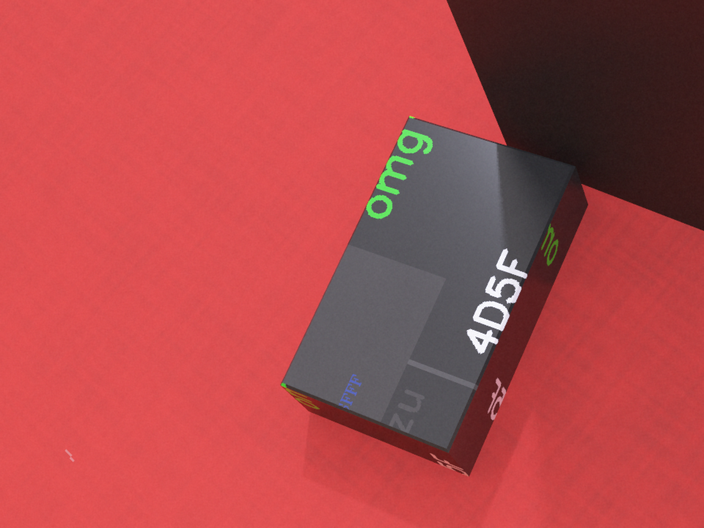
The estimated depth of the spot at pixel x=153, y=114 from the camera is five hundred twenty-five millimetres.
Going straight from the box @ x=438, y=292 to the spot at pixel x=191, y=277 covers one hundred one millimetres.
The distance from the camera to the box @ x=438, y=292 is four hundred thirty-five millimetres.
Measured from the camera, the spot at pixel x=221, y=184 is five hundred six millimetres away.
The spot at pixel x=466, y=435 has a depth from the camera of four hundred twenty-seven millimetres.
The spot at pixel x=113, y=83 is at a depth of five hundred thirty-five millimetres.
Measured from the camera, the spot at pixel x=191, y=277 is four hundred ninety-six millimetres away.
